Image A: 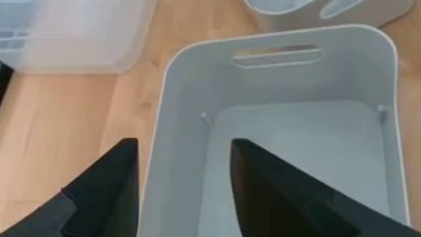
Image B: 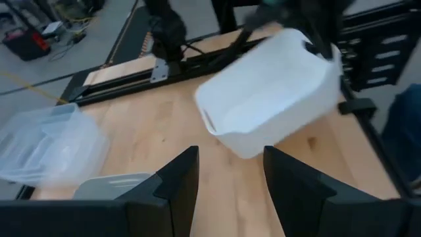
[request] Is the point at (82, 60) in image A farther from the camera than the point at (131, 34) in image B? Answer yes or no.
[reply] no
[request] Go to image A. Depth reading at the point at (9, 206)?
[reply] about 0.398 metres
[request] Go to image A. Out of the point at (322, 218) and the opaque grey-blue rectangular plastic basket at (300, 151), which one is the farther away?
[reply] the opaque grey-blue rectangular plastic basket at (300, 151)
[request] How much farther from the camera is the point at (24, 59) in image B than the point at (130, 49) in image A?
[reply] 2.841 metres
